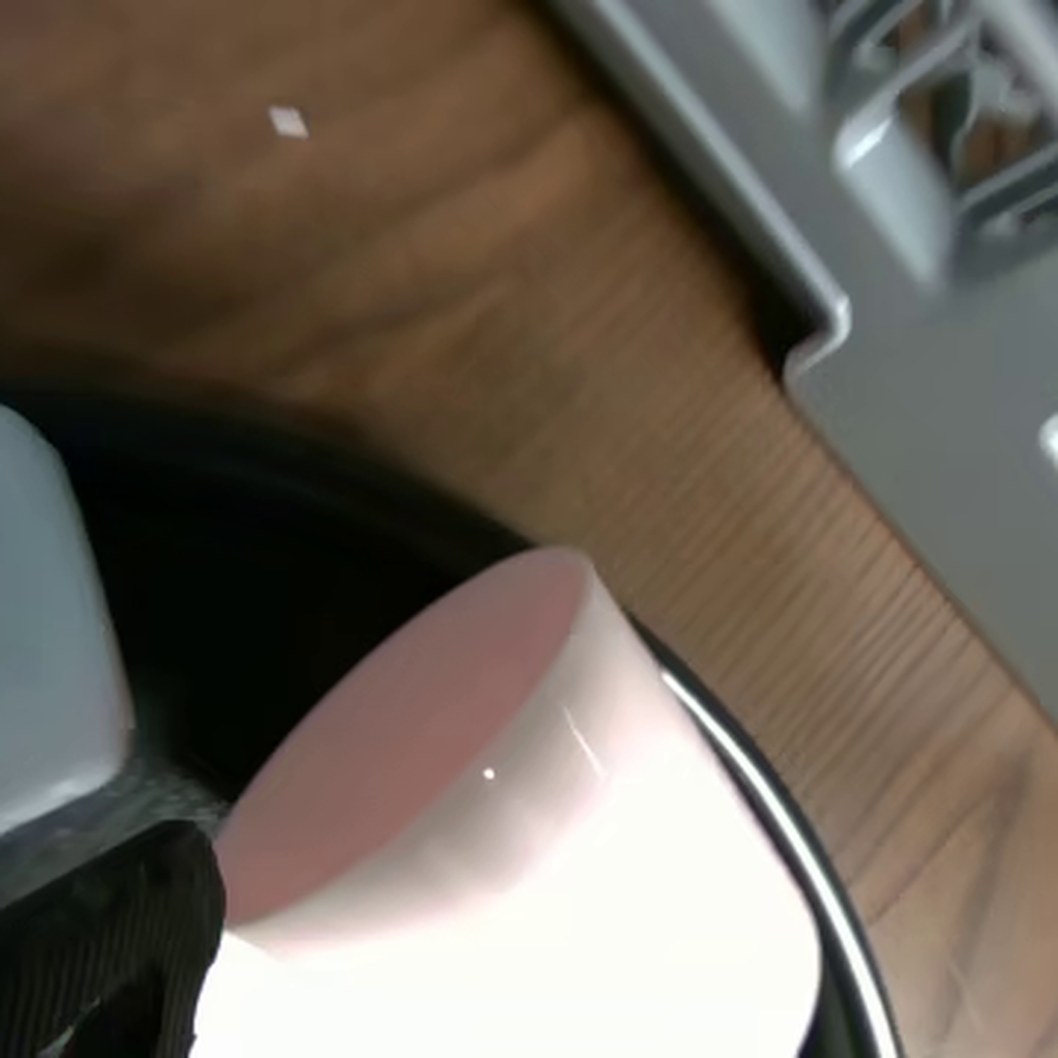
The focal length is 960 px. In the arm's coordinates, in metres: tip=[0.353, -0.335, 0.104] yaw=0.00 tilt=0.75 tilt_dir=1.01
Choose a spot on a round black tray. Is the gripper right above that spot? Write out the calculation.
Round black tray: at (274, 545)
Spot straight below the gripper: (422, 769)
Error right in the picture ≈ -0.031 m
Error up in the picture ≈ 0.042 m
Picture right, in the arm's axes = (cos(yaw), sin(yaw)) = (cos(0.00), sin(0.00)) = (1.000, 0.000)
Picture up, in the arm's axes = (-sin(yaw), cos(yaw)) = (0.000, 1.000)
Move = error right × picture right + error up × picture up = -0.031 × (1.000, 0.000) + 0.042 × (0.000, 1.000) = (-0.031, 0.042) m
Target = tip + move = (0.353, -0.335) + (-0.031, 0.042) = (0.322, -0.293) m
Distance to move = √((-0.031)² + 0.042²) = 0.052 m
Lined up (within 0.02 m)? 0.052 ≥ 0.02, so no
